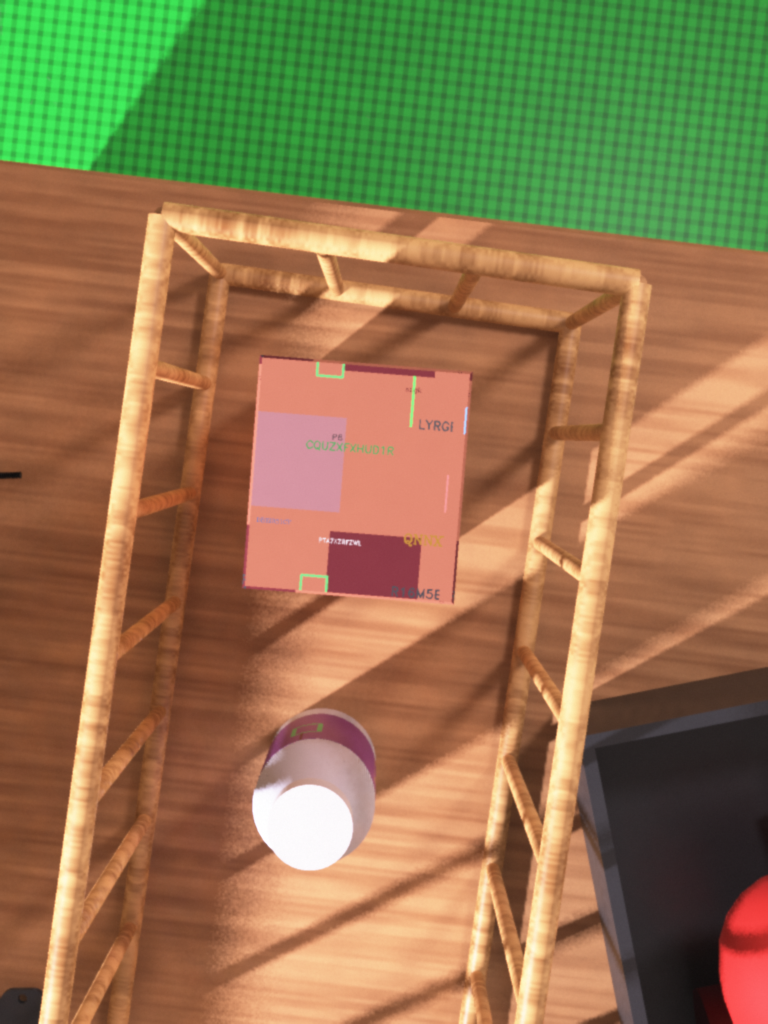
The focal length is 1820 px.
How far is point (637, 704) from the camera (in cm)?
73.4
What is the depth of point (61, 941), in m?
0.559
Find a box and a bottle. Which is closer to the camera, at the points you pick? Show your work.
Box: pixel (357, 479), depth ≈ 53.4 cm
Bottle: pixel (316, 789), depth ≈ 63.5 cm
Compare the depths: 53.4 < 63.5
Closer: box
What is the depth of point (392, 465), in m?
0.534
